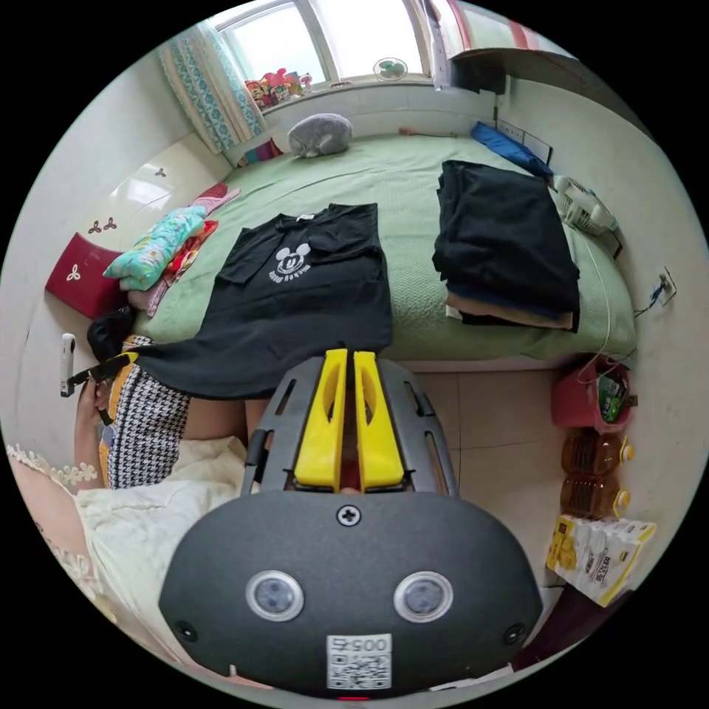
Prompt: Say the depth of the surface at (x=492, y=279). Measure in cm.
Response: 26.4 centimeters

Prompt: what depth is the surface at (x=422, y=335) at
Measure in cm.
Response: 41.7 centimeters

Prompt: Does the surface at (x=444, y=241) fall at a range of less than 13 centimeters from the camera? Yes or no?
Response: No

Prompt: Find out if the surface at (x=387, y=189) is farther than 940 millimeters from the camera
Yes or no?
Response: No

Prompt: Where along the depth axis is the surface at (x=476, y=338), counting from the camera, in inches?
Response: 15.4 inches

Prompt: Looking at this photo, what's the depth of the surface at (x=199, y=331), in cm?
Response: 49.9 centimeters

